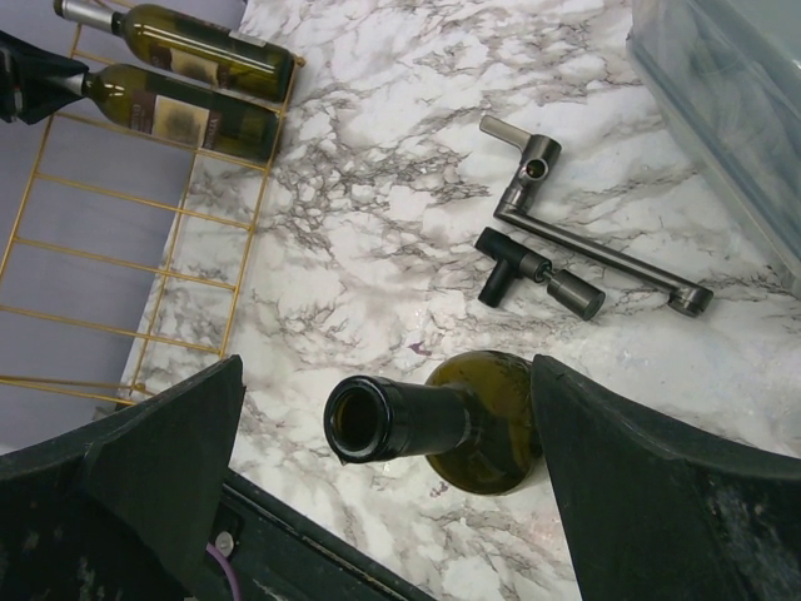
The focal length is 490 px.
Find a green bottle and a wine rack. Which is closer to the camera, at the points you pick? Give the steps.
Green bottle: at (143, 100), depth ≈ 60.1 cm
Wine rack: at (120, 393), depth ≈ 77.0 cm
Comparison: 60.1 < 77.0
Answer: green bottle
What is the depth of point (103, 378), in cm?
78.9
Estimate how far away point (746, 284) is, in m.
0.360
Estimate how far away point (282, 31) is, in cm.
75.2
